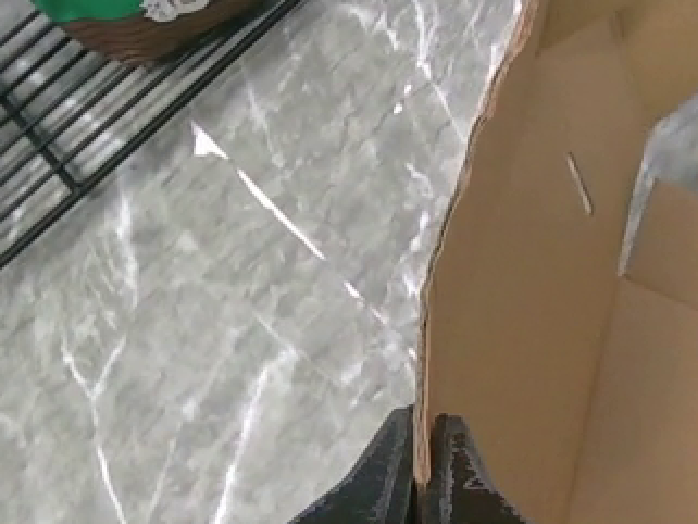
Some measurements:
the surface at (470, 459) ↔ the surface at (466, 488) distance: 1.2 cm
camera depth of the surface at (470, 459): 11.4 cm
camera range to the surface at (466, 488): 10.2 cm
